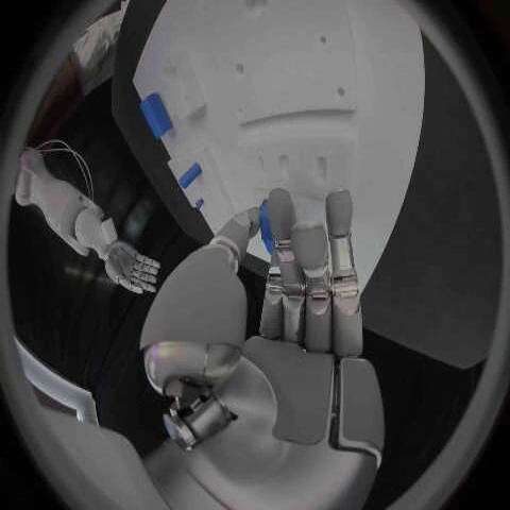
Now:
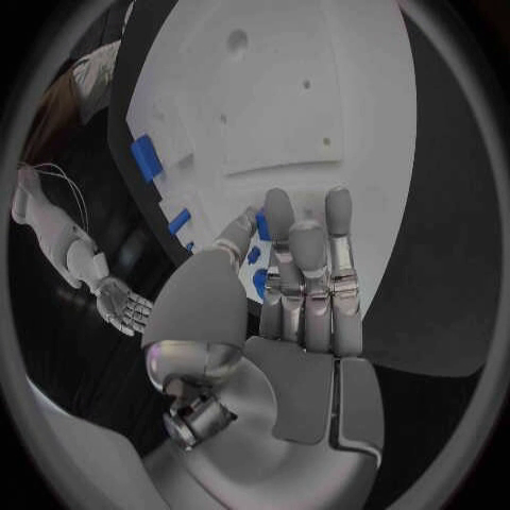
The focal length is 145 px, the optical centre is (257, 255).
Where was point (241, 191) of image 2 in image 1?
[255, 140]
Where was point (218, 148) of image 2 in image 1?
[233, 97]
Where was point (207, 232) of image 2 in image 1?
[218, 185]
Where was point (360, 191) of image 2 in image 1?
[372, 144]
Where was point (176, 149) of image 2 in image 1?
[189, 100]
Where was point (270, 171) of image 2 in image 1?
[285, 119]
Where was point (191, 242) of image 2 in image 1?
[201, 199]
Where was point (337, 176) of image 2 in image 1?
[350, 127]
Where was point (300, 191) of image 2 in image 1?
[314, 139]
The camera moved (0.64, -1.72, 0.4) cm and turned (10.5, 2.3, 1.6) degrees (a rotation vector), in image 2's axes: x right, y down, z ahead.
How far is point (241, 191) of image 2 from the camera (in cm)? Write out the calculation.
Match in image 1: (255, 140)
Lens distortion: too large to triangulate
Estimated depth ≈ 14.3 cm
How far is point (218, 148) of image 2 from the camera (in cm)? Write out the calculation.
Match in image 1: (233, 97)
Lens distortion: too large to triangulate
Estimated depth ≈ 12.2 cm
